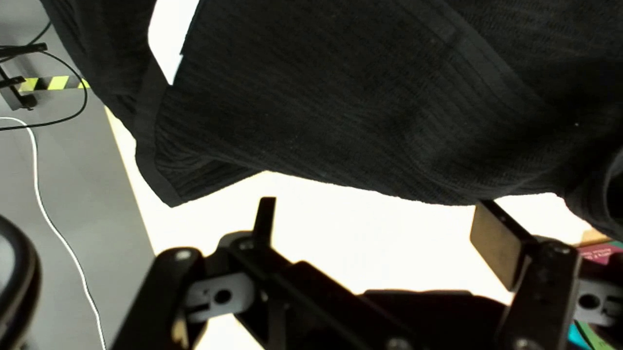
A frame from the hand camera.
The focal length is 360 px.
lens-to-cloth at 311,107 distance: 20.8 centimetres
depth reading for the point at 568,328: 7.5 centimetres
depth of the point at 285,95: 20.6 centimetres
